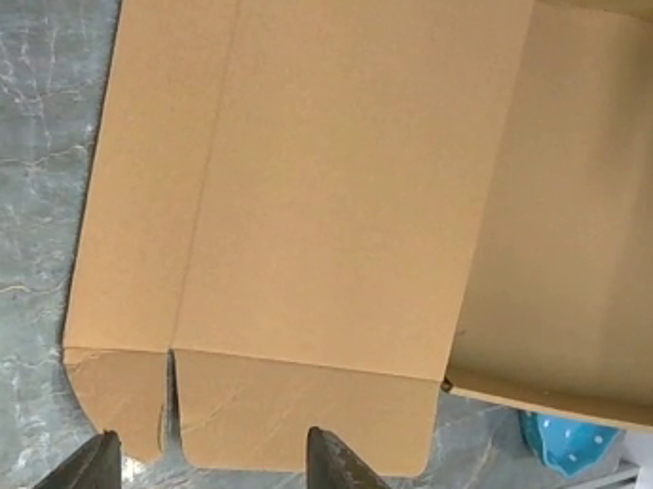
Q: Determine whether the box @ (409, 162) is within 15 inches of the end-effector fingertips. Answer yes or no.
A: yes
